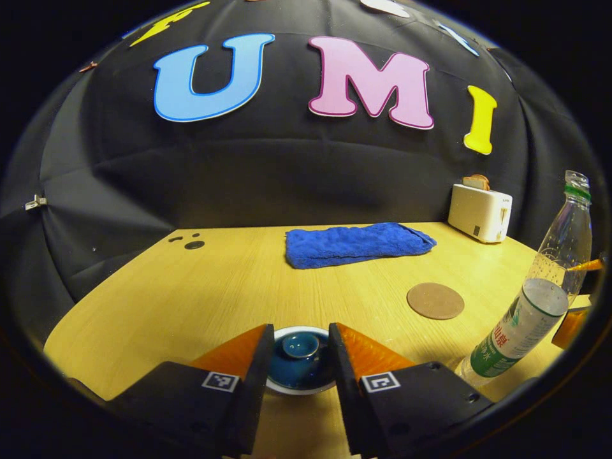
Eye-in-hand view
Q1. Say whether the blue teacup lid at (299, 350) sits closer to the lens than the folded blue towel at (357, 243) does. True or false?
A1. True

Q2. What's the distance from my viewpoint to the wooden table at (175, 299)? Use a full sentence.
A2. From the lens, the wooden table at (175, 299) is about 25.4 centimetres away.

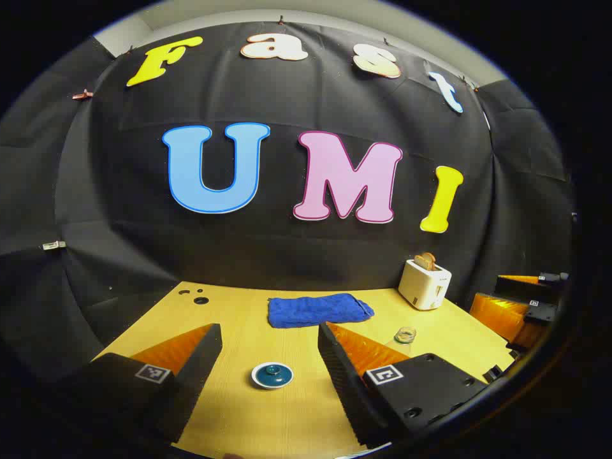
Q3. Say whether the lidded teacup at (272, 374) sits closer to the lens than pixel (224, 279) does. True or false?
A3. True

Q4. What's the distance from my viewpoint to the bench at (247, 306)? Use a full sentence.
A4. From the lens, the bench at (247, 306) is about 62.7 centimetres away.

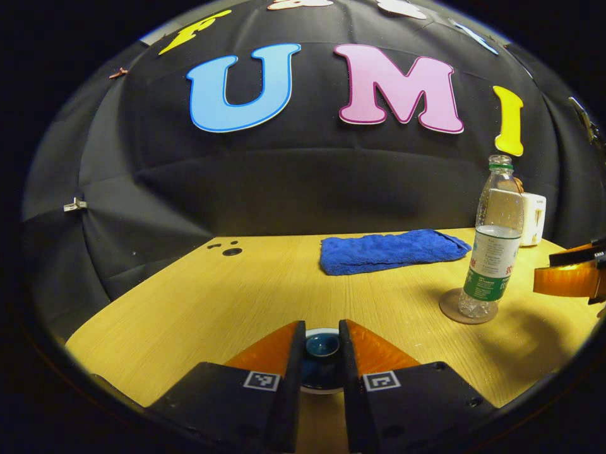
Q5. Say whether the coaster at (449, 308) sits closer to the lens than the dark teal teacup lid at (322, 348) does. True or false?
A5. False

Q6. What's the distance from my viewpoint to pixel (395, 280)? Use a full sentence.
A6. From the lens, pixel (395, 280) is about 30.6 centimetres away.

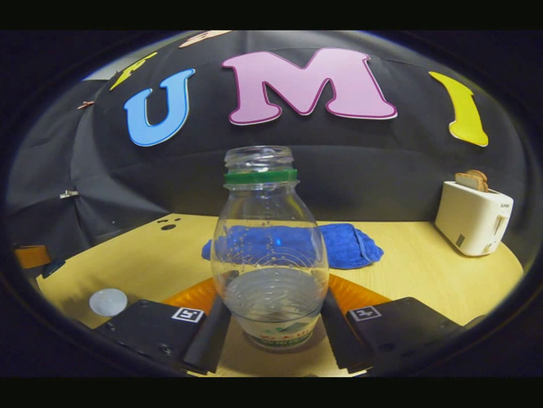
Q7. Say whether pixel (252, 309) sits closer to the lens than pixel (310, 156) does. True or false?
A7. True

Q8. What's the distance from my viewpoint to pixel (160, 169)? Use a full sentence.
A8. From the lens, pixel (160, 169) is about 54.6 centimetres away.

